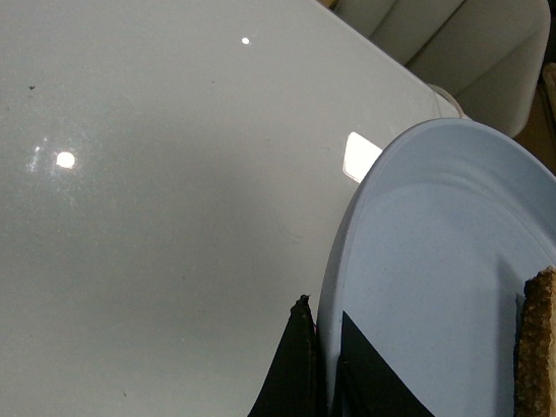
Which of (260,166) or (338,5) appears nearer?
(260,166)

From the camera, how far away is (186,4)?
0.465 m

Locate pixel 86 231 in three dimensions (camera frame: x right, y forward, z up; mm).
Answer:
(-146, 305, -17)

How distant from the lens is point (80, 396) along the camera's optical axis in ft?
0.865

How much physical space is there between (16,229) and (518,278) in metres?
0.307

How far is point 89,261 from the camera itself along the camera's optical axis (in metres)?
0.298

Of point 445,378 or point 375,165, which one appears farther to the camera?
point 445,378

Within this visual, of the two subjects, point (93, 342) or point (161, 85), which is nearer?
point (93, 342)

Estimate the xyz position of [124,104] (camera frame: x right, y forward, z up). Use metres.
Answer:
(-0.140, 0.367, 0.095)

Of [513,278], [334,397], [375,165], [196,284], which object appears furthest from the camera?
[196,284]

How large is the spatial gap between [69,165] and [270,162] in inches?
7.86

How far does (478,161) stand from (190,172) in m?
0.264

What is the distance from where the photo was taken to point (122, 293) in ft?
0.991

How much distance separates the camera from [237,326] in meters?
0.343

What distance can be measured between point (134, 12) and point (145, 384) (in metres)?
0.359

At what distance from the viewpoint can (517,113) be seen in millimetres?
798

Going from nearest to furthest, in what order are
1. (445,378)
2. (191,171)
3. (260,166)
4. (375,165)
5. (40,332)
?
(375,165) → (445,378) → (40,332) → (191,171) → (260,166)

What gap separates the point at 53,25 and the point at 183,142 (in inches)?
6.06

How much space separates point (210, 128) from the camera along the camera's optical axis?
16.20 inches

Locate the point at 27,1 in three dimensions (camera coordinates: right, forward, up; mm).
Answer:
(-223, 356, 185)

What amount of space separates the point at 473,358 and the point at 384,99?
0.533 m

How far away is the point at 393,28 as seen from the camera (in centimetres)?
78.3

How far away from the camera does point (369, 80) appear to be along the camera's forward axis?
0.616 meters
